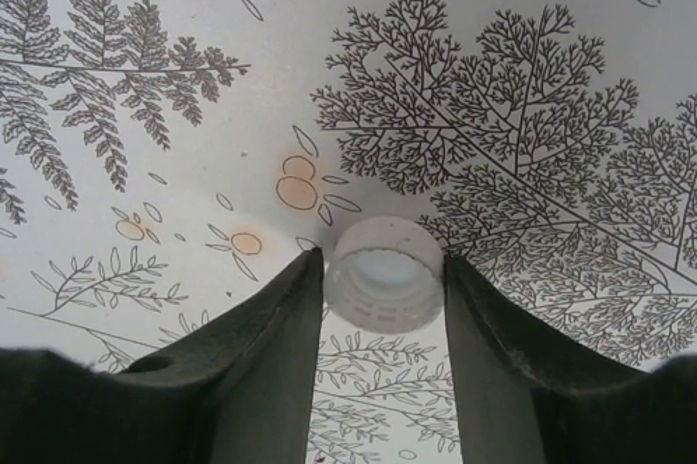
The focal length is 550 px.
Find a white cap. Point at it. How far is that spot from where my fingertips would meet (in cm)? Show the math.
Where the fingertips would meet: pixel (382, 264), depth ≈ 14.9 cm
White cap: pixel (384, 273), depth ≈ 13.9 cm
Ahead = object depth - fingertip depth = 13.9 - 14.9 = -1.0 cm
Right of the fingertips ≈ 0.1 cm
Down from the fingertips ≈ 0.1 cm
Straight-line distance = √(ahead² + right² + down²) = √((-1.0)² + 0.1² + 0.1²) = 1.0 cm
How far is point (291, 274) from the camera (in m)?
0.12
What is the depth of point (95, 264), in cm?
16.5
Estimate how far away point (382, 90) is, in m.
0.12
